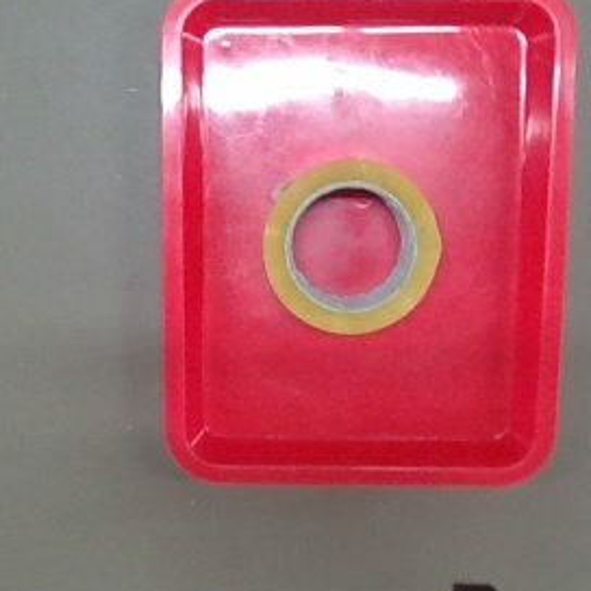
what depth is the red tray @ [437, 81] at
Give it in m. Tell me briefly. From the lens, the red tray @ [437, 81] is about 0.563 m away.
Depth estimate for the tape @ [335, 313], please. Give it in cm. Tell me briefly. The camera sees the tape @ [335, 313] at a depth of 53.5 cm.
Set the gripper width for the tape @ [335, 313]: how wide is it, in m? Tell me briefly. The tape @ [335, 313] is roughly 0.112 m across.
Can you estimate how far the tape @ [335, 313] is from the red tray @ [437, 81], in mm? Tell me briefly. A string stretched from the red tray @ [437, 81] to the tape @ [335, 313] would measure 173 mm.
